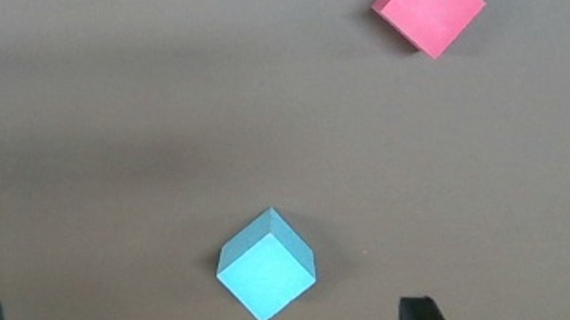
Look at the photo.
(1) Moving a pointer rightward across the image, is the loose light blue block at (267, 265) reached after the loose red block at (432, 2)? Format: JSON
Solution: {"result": "no"}
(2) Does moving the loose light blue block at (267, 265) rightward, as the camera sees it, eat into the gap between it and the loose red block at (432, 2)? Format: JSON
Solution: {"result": "yes"}
